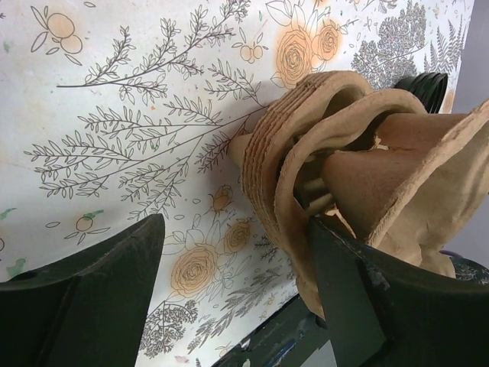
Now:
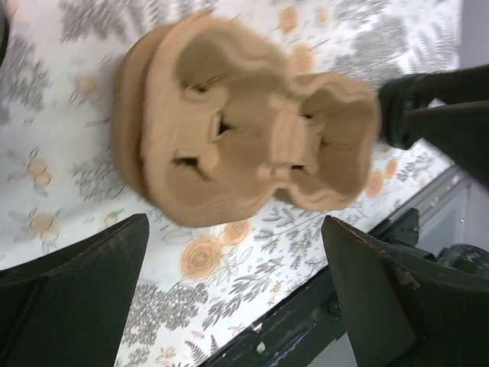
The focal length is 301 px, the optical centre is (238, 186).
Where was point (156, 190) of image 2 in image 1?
moved
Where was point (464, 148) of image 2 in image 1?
moved
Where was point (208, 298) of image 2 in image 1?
[197, 317]
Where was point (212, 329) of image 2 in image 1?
[197, 351]
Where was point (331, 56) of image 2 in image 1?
[357, 40]
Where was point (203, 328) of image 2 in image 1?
[188, 351]
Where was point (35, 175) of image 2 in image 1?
out of view
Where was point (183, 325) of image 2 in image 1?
[166, 350]
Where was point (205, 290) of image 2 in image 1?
[194, 307]
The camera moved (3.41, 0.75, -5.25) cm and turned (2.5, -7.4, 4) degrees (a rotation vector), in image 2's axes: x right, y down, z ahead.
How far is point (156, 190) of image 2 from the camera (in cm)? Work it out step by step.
Match in image 1: it moved, so can't triangulate
Depth by eye ≈ 14.4 cm
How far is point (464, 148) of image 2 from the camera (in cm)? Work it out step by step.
Match in image 1: it moved, so can't triangulate
Depth by eye ≈ 16.8 cm
